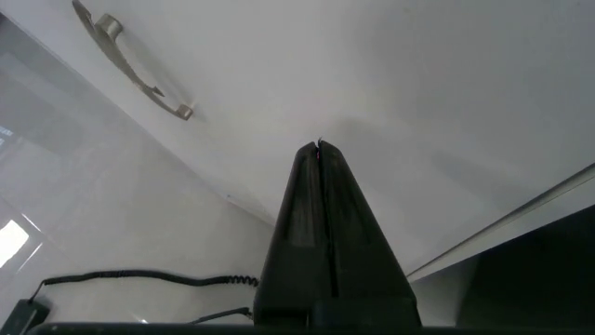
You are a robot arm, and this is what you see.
(1) What is the depth value of the surface at (243, 212)? [mm] Number only.
Solution: 961
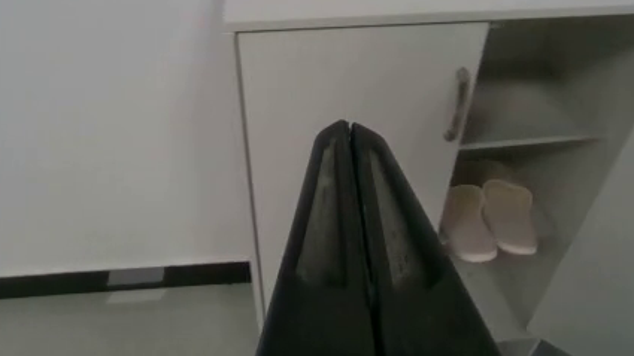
(2) What is the depth value of the shut door at (348, 79)? [mm] Number only.
Solution: 514
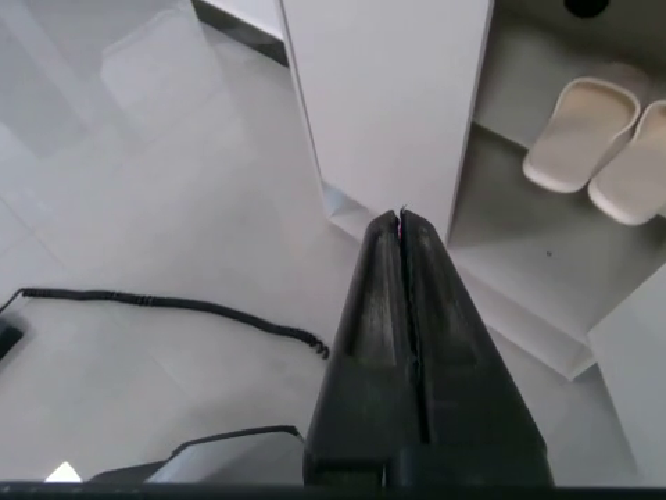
(3) What is the depth value of the surface at (294, 374)? [mm] Number only.
Solution: 876
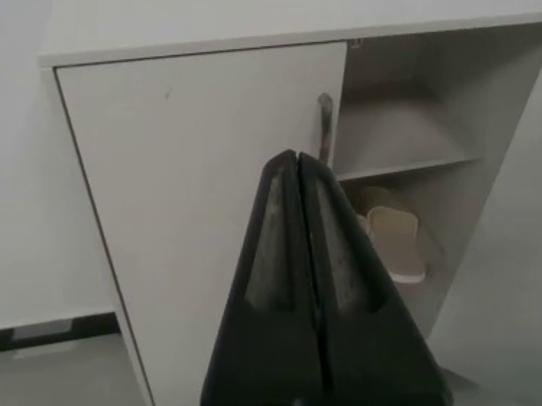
(4) What is the depth value of the cream slippers at (398, 236)? [mm] Number only.
Solution: 810
